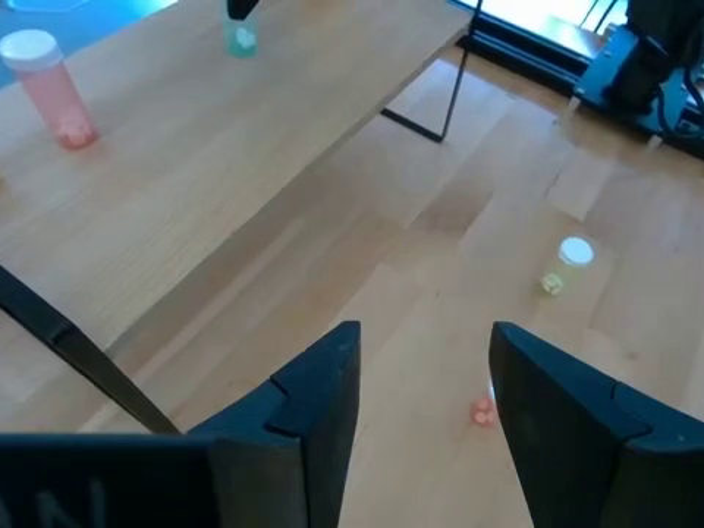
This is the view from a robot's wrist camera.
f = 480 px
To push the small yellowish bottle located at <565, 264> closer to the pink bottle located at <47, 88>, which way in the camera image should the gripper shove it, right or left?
Left.

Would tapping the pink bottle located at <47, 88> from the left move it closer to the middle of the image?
Yes.

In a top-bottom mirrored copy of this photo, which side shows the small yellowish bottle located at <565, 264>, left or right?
Right.

